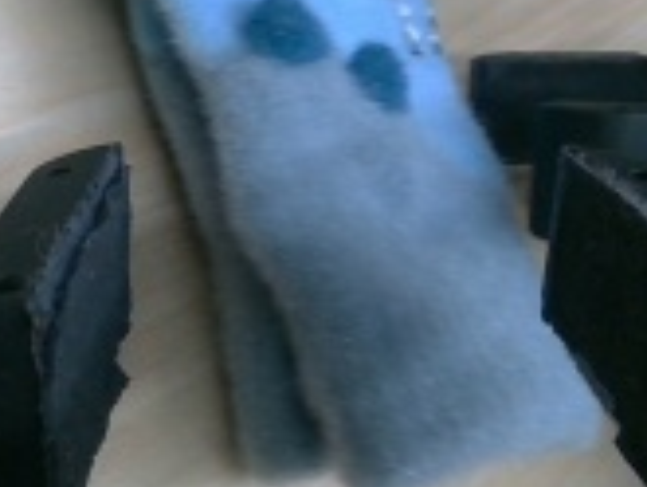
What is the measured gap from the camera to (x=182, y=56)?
12.3 centimetres

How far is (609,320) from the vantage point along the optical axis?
8.8 cm

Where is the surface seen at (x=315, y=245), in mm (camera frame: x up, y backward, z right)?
(0, -119, -1)

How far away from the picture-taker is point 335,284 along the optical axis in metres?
0.119

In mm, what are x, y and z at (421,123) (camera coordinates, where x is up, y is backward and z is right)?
(20, -141, 16)

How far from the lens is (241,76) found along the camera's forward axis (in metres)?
0.118

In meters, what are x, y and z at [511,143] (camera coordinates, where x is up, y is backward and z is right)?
(0.021, -0.181, 0.039)

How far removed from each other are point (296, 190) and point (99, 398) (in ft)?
0.145

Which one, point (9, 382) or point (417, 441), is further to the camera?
point (417, 441)

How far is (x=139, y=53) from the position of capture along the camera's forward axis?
128 millimetres

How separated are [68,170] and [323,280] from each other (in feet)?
0.137

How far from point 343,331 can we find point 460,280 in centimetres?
2.1

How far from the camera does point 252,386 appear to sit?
0.412ft

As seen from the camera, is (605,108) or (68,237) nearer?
(68,237)

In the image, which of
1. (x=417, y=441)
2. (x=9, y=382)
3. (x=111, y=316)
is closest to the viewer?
(x=9, y=382)

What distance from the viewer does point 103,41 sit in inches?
5.25

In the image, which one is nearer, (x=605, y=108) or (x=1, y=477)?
(x=1, y=477)

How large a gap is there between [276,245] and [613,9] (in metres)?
0.216

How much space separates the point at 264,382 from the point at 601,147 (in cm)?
6.0

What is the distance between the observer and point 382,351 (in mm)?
119

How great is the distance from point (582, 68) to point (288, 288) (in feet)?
0.309

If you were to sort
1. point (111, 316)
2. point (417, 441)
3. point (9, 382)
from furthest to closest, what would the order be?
point (417, 441) → point (111, 316) → point (9, 382)

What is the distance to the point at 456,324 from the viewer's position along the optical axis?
124 millimetres
